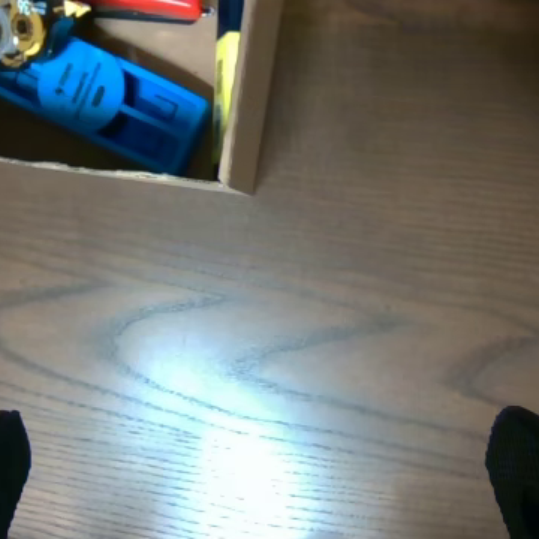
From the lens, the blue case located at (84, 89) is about 28.6 cm away.
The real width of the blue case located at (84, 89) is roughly 4.9 cm.
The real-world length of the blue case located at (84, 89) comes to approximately 10.8 cm.
